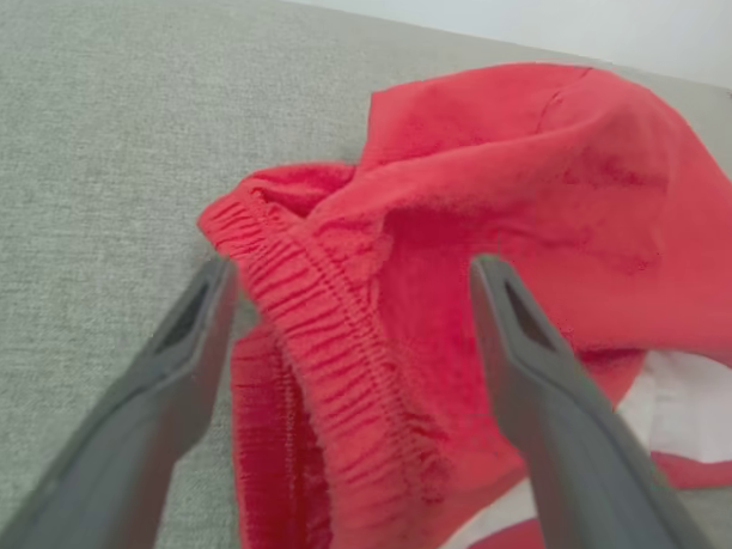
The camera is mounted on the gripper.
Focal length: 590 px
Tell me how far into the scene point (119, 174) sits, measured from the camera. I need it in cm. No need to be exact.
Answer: 21 centimeters from the camera.
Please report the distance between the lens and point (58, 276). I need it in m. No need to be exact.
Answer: Roughly 0.18 meters.
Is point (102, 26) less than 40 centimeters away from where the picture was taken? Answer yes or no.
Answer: Yes.
